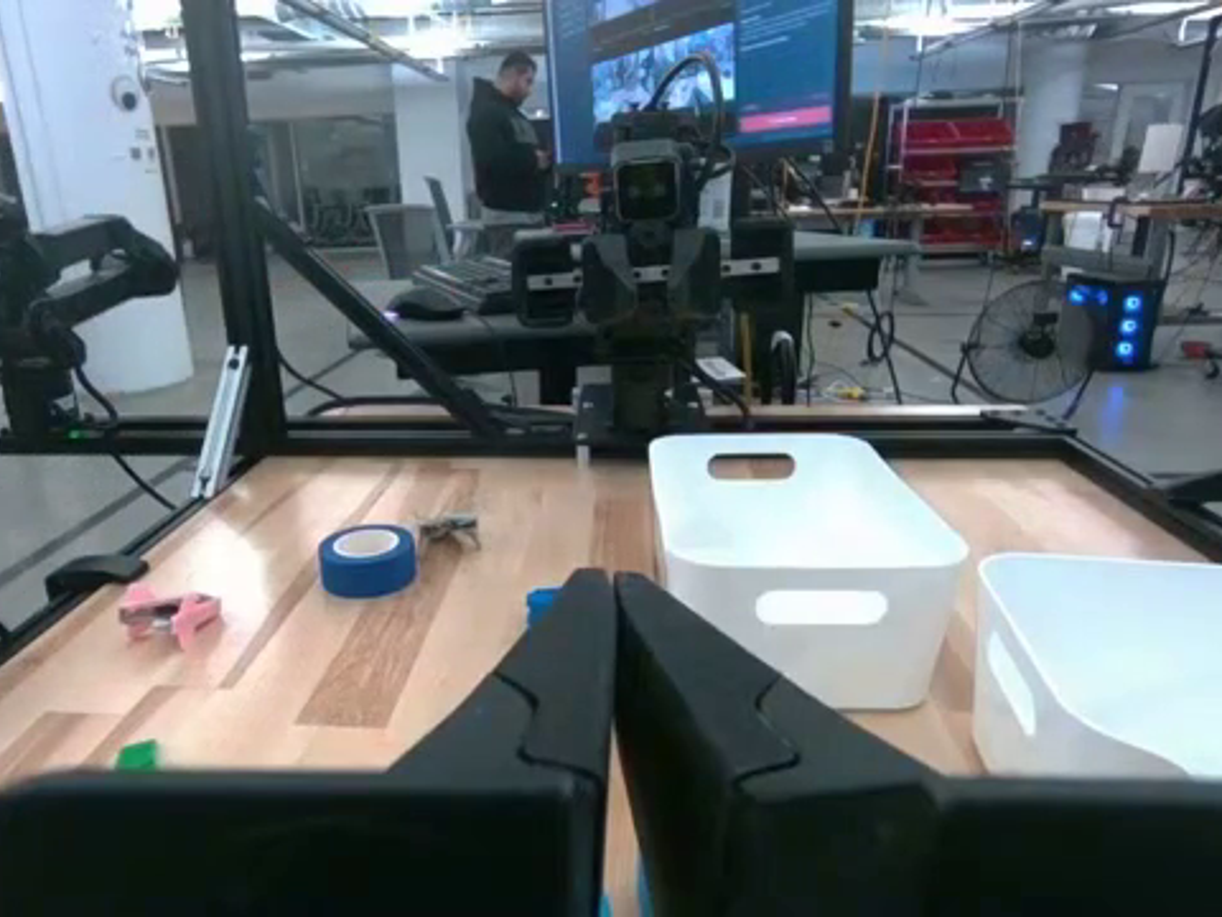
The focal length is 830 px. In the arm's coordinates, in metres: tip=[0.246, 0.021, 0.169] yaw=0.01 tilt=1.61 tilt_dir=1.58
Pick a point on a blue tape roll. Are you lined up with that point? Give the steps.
Blue tape roll: pixel (370, 551)
Spot straight below the gripper: below the image
Error right in the image ≈ -0.121 m
Error up in the image ≈ 0.390 m
Image right, in the arm's axes = (cos(yaw), sin(yaw)) = (cos(0.01), sin(0.01)) = (1.000, 0.010)
Image up, in the arm's axes = (-sin(yaw), cos(yaw)) = (-0.010, 1.000)
Move = error right × image right + error up × image up = -0.121 × (1.000, 0.010) + 0.390 × (-0.010, 1.000) = (-0.125, 0.389) m
Goal = tip + move = (0.246, 0.021) + (-0.125, 0.389) = (0.121, 0.410) m
Distance to move = √((-0.125)² + 0.389²) = 0.409 m
Lined up (within 0.02 m)? 0.409 ≥ 0.02, so no
